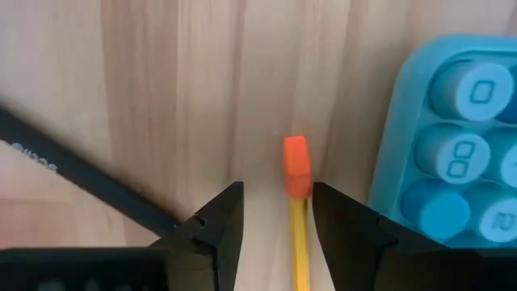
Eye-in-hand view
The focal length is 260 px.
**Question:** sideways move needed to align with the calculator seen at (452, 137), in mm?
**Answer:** right: 49 mm

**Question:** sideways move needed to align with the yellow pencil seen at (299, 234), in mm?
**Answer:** right: 9 mm

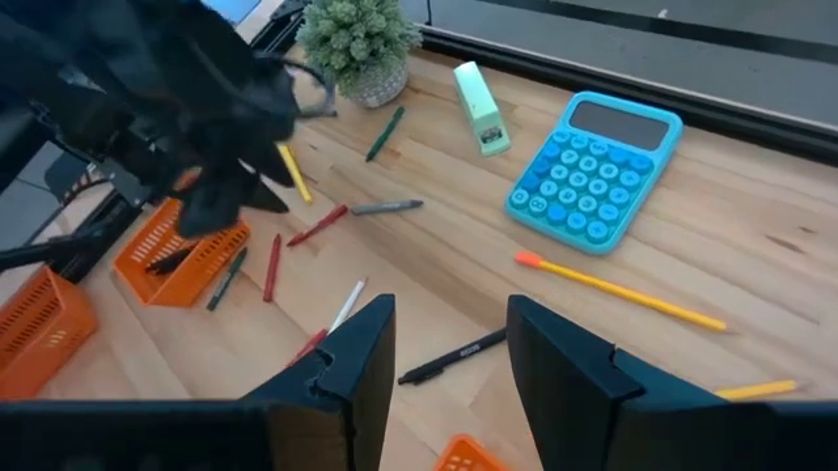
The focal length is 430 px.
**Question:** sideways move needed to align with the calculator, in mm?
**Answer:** right: 161 mm

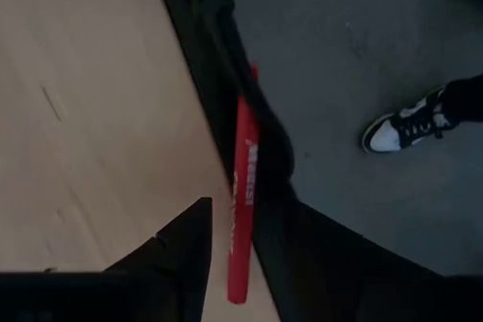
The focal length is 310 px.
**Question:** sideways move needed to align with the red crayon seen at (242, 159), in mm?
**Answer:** left: 3 mm

